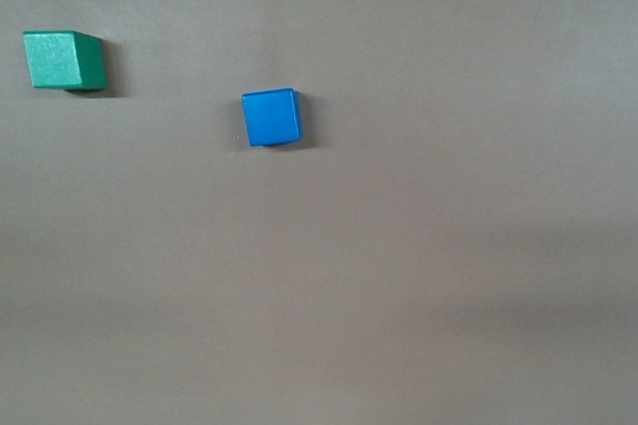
- To centre the green cube at (65,62), which direction would be productive to pan, left or right?
1. left 2. right
- 1.
- If the wrist rolled 180 degrees so the camera is upside down, would the green cube at (65,62) show up to the right or left of the blue block at (270,110)?
1. left 2. right
- 2.
